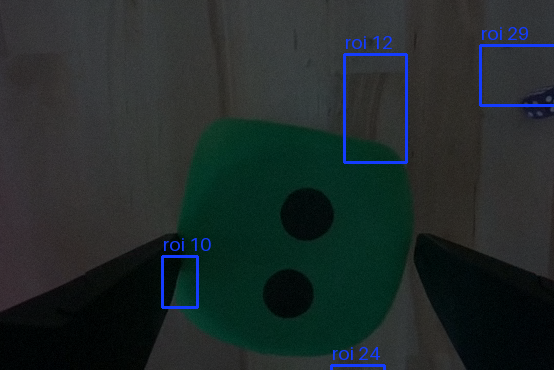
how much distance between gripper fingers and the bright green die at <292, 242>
0.6 cm
